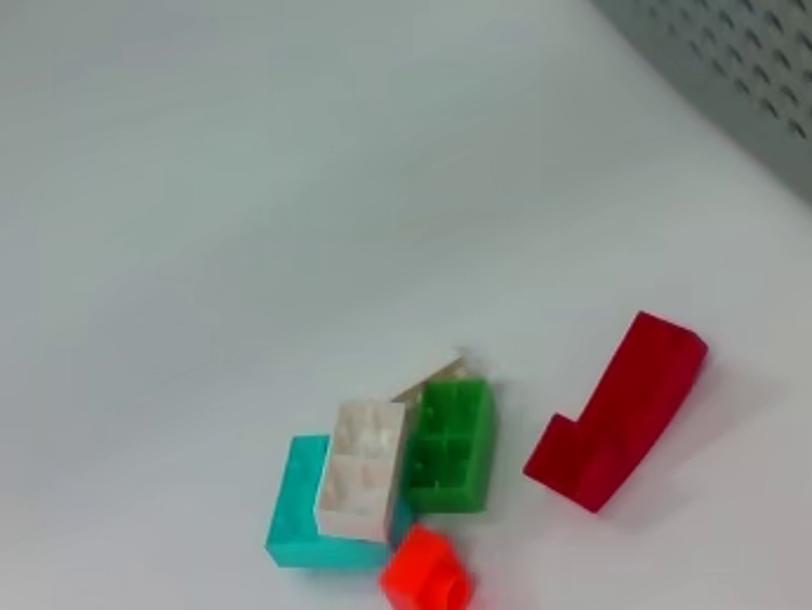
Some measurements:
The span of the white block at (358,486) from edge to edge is 1.7 cm.
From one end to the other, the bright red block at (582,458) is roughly 4.8 cm.
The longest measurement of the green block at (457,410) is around 3.2 cm.
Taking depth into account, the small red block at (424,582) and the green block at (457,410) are 4.7 cm apart.
